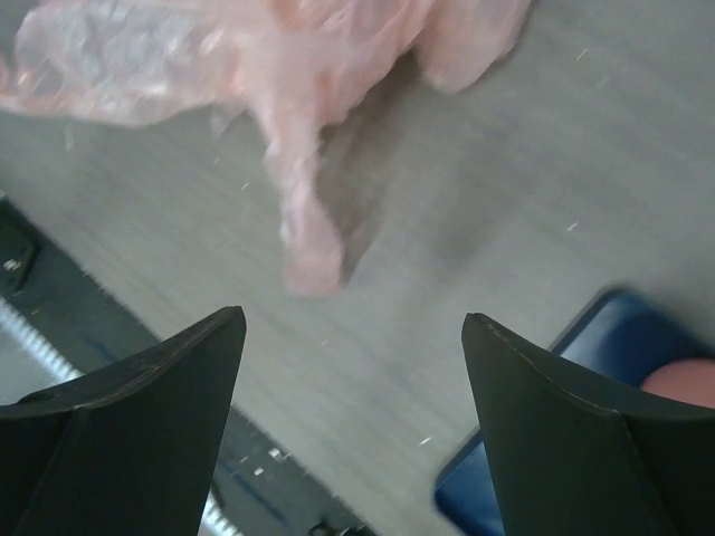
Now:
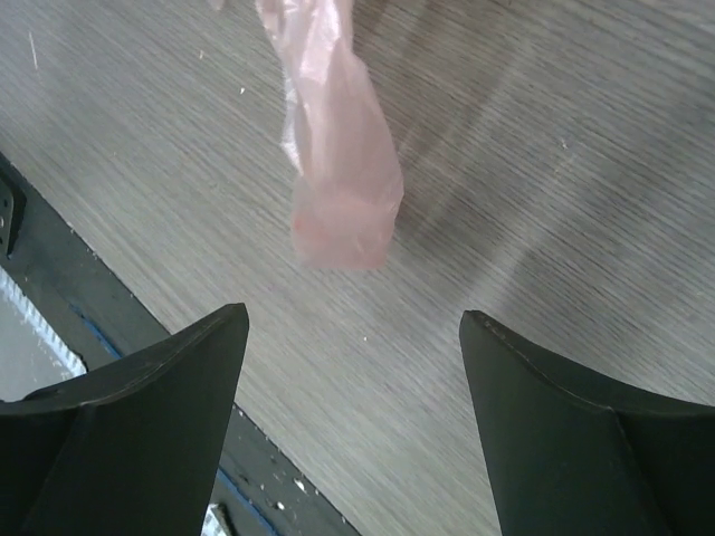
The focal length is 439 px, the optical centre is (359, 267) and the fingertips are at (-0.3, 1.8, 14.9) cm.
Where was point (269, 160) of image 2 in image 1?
[266, 230]
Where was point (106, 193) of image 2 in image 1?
[124, 246]
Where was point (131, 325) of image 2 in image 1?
[135, 346]
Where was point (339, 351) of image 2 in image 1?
[308, 353]
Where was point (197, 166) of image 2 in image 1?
[207, 231]
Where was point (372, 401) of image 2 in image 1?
[337, 386]
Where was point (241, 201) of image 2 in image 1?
[242, 254]
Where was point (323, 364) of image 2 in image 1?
[298, 363]
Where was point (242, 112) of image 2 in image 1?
[246, 199]
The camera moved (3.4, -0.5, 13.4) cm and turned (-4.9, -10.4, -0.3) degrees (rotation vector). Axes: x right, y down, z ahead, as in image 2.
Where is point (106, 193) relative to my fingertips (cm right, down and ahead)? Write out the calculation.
Same point in image 1: (124, 246)
Lens distortion: small
Corrected for the turn = (124, 246) rotated by (4.9, 10.4, 0.3) degrees = (217, 210)
Disparity in x = 217 − 106 = 111 px
Pixels from centre = 217 − 359 = -142 px
Depth = (focal length × move right − pixels from centre × move ahead) / disparity = (439 × 3.4 − (-142) × 13.4) / 111 = (1492.6 − (-1902.8)) / 111 = 3395.4 / 111 = 30.6 cm
Right of the camera ≈ -17.9 cm
Down from the camera ≈ -5.2 cm
Offset = (right, down, depth) − fingertips = (-17.9, -5.2, 30.6) − (-0.3, 1.8, 14.9) = (-17.6, -7.0, 15.7) cm
If I closed now, would that point be between the fingertips? no
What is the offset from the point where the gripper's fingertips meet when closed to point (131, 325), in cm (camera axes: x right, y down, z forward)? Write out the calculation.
Same point in image 1: (135, 346)
Lens distortion: small
Corrected for the turn = (135, 346) rotated by (4.9, 10.4, 0.3) degrees = (229, 303)
Disparity in x = 229 − 131 = 98 px
Pixels from centre = 229 − 359 = -130 px
Depth = (focal length × move right − pixels from centre × move ahead) / disparity = (439 × 3.4 − (-130) × 13.4) / 98 = (1492.6 − (-1742)) / 98 = 3234.6 / 98 = 33.0 cm
Right of the camera ≈ -17.3 cm
Down from the camera ≈ 4.4 cm
Offset = (right, down, depth) − fingertips = (-17.3, 4.4, 33.0) − (-0.3, 1.8, 14.9) = (-17.0, 2.6, 18.1) cm
If I closed now, would that point be between the fingertips? no
